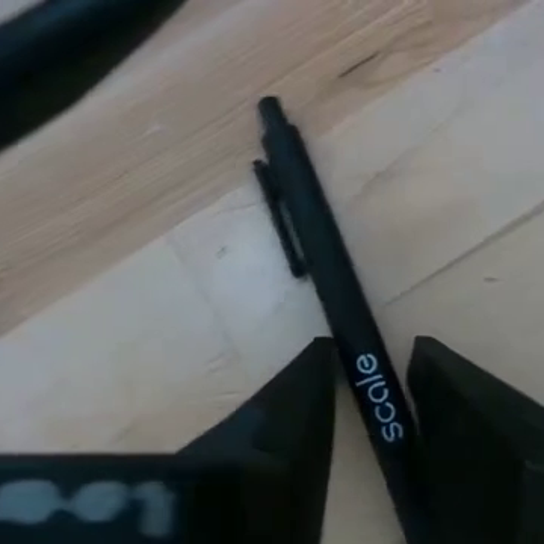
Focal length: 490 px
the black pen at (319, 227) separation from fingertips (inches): 1.6
